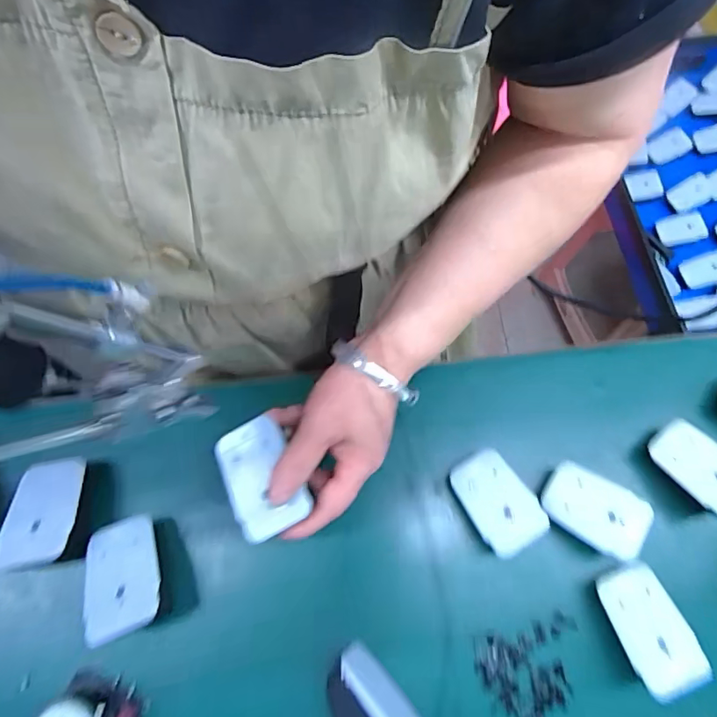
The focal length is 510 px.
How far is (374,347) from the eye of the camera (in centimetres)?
31.3

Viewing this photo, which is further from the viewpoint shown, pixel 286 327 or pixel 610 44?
pixel 286 327

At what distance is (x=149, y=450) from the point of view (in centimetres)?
44.1

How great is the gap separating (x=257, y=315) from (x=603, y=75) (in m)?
0.229

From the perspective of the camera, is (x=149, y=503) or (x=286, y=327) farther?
(x=149, y=503)

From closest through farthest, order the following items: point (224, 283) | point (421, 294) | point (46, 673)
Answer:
point (224, 283) → point (421, 294) → point (46, 673)

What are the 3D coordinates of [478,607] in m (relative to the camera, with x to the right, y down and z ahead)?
(0.090, 0.179, 0.382)

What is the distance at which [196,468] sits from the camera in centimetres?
45.3

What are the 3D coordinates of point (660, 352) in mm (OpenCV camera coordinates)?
(268, -6, 426)

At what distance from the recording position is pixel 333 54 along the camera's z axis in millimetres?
154

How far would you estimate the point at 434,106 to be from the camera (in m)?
0.182

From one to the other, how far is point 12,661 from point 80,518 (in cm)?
9.8

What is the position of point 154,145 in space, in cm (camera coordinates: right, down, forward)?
(-7.6, -8.1, 19.8)

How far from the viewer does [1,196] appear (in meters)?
0.213

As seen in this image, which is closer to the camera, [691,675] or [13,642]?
[691,675]

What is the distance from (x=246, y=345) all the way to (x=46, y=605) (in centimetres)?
23.1

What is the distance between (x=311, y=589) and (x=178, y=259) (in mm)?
294

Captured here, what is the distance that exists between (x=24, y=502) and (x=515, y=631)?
1.160 ft

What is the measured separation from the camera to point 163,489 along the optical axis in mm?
437

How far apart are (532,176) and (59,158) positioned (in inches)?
8.64

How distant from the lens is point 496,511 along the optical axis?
36.4 cm

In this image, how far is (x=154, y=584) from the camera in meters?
0.367

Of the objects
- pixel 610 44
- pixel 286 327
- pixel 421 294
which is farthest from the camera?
pixel 286 327
